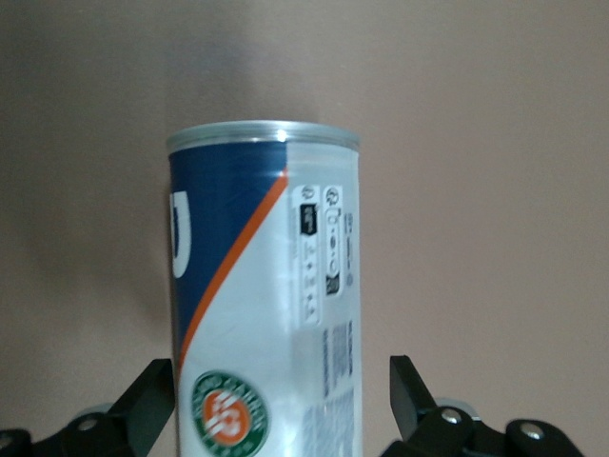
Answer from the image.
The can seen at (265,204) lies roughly 82 mm from the fingertips.
